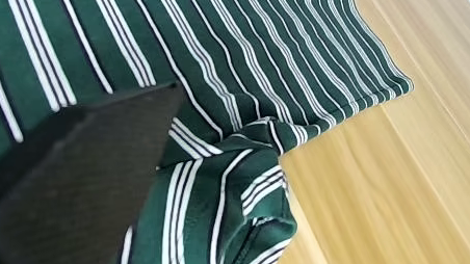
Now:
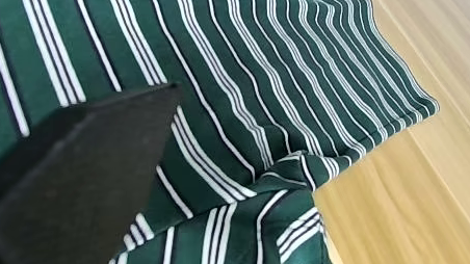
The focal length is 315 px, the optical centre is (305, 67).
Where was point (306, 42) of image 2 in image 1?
[282, 18]
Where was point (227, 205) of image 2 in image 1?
[193, 160]
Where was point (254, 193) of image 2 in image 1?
[220, 151]
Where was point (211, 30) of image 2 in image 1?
[185, 1]
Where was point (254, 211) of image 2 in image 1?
[219, 167]
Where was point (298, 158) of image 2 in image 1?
[266, 123]
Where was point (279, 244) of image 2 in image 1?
[243, 198]
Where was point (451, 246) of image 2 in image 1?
[415, 212]
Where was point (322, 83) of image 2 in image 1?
[297, 58]
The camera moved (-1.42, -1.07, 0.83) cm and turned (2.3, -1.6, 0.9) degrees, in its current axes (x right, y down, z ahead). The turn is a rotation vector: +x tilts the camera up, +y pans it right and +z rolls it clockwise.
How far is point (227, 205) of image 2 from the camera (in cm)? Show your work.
Match in image 1: (193, 160)
Lens distortion: small
Without the rotation = (193, 160) rotated by (-2.3, 1.6, -0.9) degrees = (203, 175)
Parallax in y = 175 - 205 = -30 px
Pixels from centre = 175 - 67 = 108 px
Depth = (focal length * move down - pixels from centre * move ahead) / parallax = (315 * (-1.07) - 108 * 0.83) / (-30) = (-337.05 - 89.64) / (-30) = -426.69 / (-30) = 14.2 cm
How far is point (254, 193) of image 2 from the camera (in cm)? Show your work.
Match in image 1: (220, 151)
Lens distortion: small
Without the rotation = (220, 151) rotated by (-2.3, 1.6, -0.9) degrees = (230, 165)
Parallax in y = 165 - 193 = -28 px
Pixels from centre = 165 - 67 = 98 px
Depth = (focal length * move down - pixels from centre * move ahead) / parallax = (315 * (-1.07) - 98 * 0.83) / (-28) = (-337.05 - 81.34) / (-28) = -418.39 / (-28) = 14.9 cm
